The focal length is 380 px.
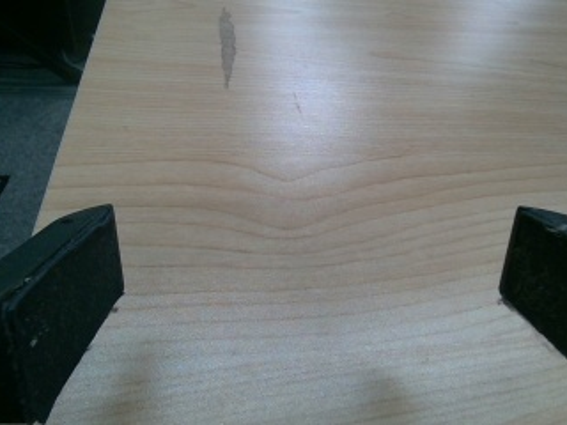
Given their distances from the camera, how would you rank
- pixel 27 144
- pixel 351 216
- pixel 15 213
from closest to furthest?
pixel 351 216 → pixel 15 213 → pixel 27 144

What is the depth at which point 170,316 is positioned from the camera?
0.116 metres

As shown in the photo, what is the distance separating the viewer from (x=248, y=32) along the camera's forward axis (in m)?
0.235

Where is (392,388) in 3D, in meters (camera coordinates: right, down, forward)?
(0.031, 0.051, 0.112)

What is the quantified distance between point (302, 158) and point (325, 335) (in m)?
0.080

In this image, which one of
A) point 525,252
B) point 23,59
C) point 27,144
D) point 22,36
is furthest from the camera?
point 23,59

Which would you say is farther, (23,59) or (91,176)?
(23,59)

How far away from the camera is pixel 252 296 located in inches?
4.87

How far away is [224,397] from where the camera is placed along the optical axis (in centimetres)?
10.3

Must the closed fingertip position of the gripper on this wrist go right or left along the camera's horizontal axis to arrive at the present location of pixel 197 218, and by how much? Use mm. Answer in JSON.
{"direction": "left", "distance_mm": 38}

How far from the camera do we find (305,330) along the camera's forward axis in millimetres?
119

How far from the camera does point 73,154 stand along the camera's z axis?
15.1cm

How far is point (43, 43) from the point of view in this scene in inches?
50.26

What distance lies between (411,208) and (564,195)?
0.256 ft

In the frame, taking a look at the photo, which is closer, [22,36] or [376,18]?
[376,18]

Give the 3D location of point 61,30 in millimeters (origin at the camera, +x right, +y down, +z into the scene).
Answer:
(-756, -618, 1265)

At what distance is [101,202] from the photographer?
13.9cm

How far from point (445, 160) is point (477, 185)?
0.018m

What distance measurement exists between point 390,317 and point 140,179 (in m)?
0.105

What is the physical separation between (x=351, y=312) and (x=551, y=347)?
67 millimetres

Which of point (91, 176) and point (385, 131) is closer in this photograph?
point (91, 176)

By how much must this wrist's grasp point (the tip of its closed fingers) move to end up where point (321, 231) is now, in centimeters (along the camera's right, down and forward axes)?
(0.8, 0.1, 3.2)

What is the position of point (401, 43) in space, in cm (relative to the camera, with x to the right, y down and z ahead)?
(7.8, -11.2, 25.6)

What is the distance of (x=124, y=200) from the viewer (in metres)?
0.140

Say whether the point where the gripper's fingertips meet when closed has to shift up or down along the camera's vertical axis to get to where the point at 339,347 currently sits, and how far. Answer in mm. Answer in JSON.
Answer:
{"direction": "down", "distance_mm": 35}

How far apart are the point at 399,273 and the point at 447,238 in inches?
1.15

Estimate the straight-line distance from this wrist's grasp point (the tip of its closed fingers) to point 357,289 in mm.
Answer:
33
